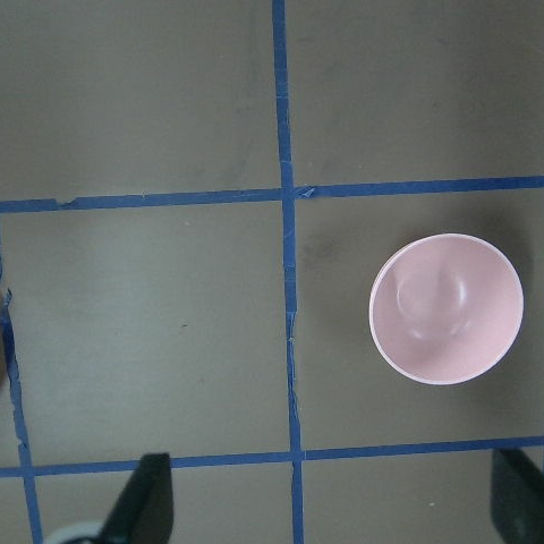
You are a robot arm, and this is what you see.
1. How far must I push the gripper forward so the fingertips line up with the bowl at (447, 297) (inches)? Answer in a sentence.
Moving straight along its axis, the tool tip reaches the level of the bowl at (447, 297) after 11.6in.
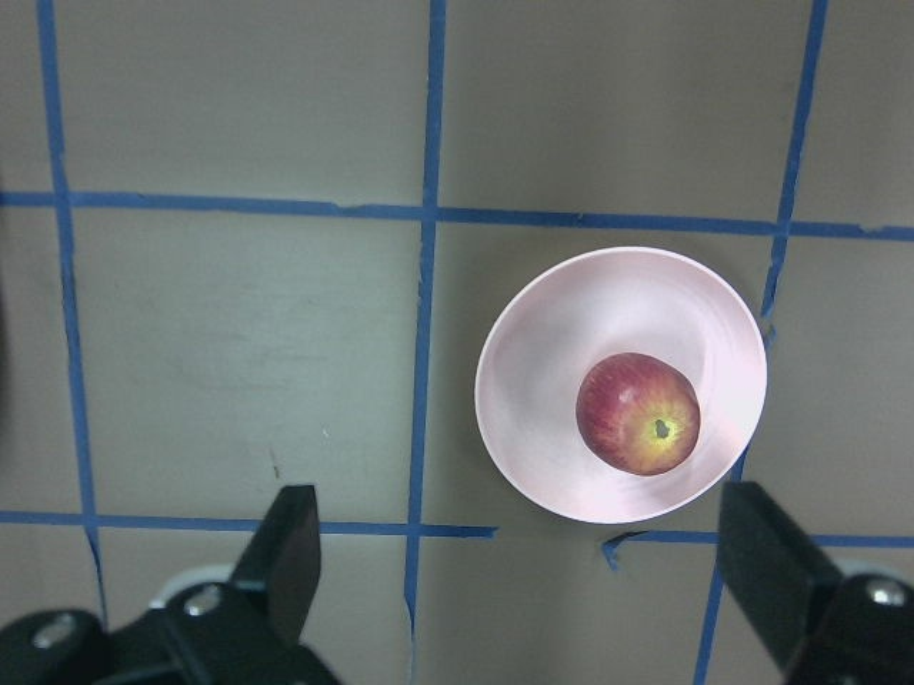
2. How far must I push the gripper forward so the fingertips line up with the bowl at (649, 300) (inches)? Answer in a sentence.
Moving straight along its axis, the tool tip reaches the level of the bowl at (649, 300) after 12.0in.
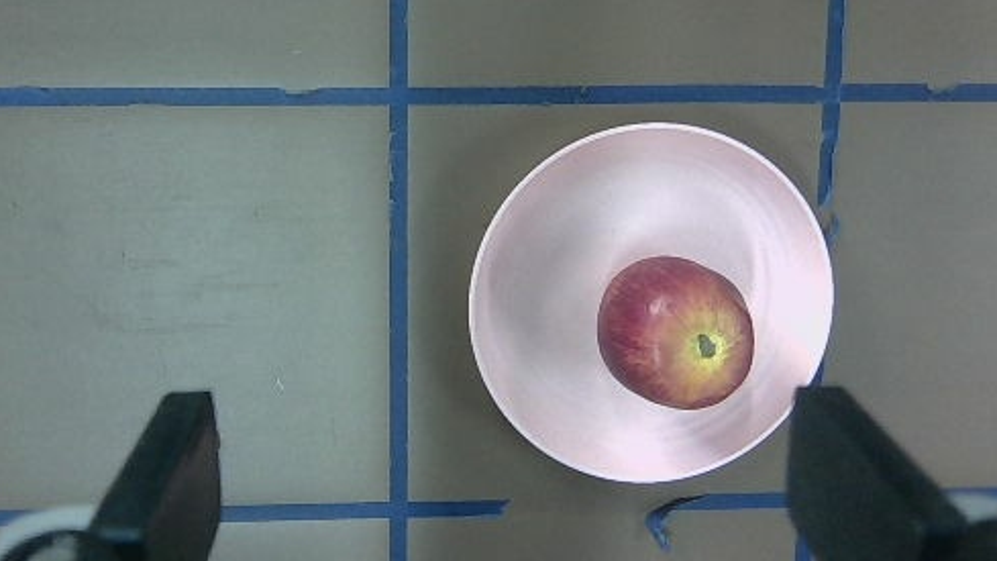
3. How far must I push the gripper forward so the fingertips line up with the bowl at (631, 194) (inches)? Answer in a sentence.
Moving straight along its axis, the tool tip reaches the level of the bowl at (631, 194) after 14.3in.
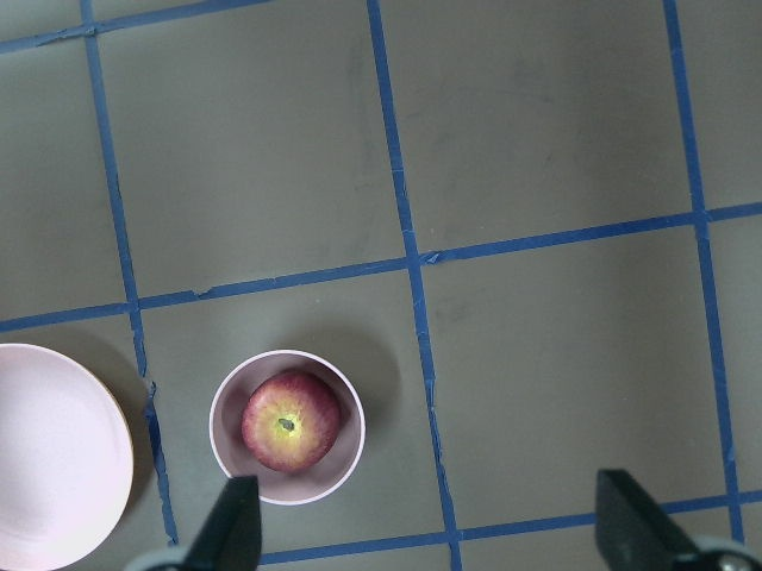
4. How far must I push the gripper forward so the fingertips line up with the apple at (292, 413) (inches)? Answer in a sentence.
Moving straight along its axis, the tool tip reaches the level of the apple at (292, 413) after 9.5in.
